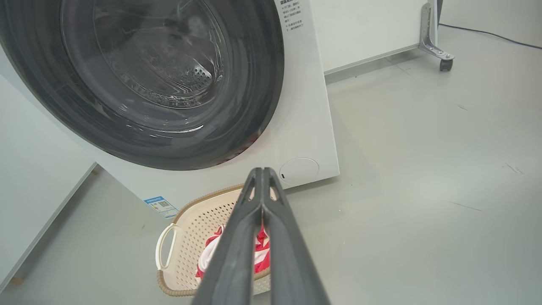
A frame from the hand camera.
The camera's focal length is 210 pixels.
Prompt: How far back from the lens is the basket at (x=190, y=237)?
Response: 554 millimetres

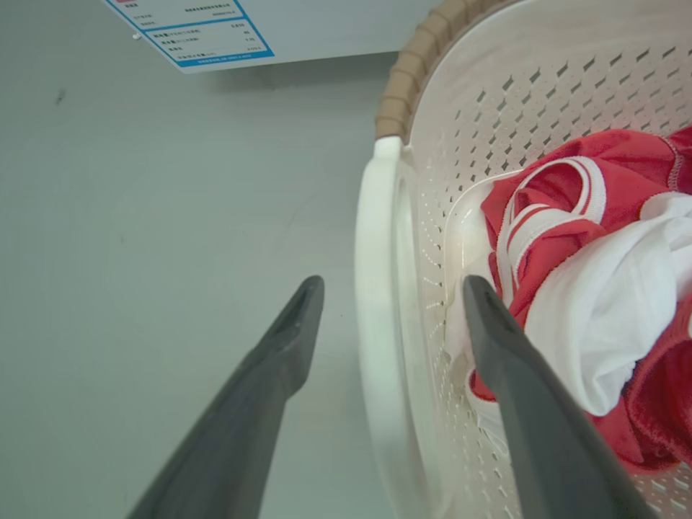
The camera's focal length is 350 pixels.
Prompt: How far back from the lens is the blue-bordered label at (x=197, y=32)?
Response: 246 millimetres

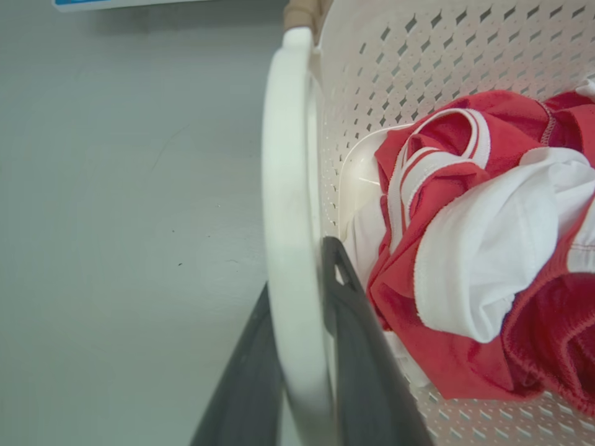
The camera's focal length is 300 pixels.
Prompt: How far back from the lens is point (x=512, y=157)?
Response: 158 millimetres

